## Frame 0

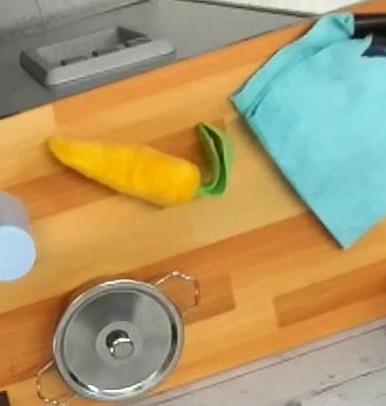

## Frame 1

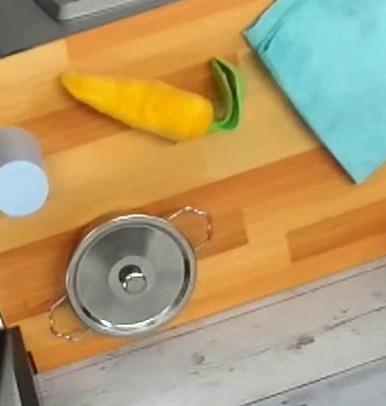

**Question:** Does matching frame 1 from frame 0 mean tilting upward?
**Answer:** No.

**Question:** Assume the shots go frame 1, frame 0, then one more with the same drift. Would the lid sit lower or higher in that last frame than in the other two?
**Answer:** Lower.

